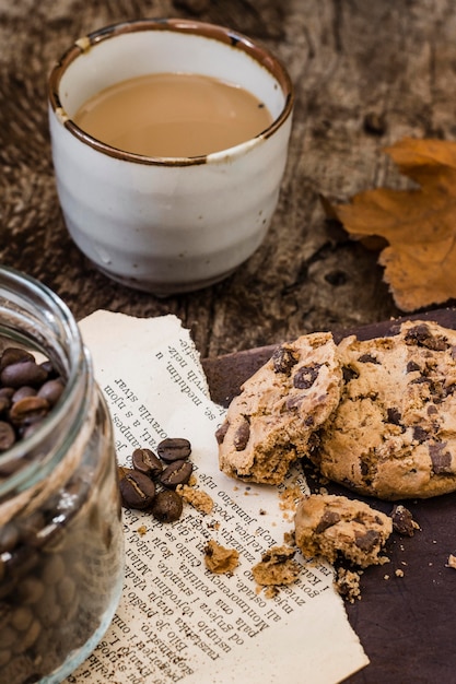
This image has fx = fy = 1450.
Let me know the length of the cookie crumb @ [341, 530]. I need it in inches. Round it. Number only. 1
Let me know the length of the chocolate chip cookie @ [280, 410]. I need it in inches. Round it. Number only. 2
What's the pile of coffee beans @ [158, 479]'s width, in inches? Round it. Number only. 1
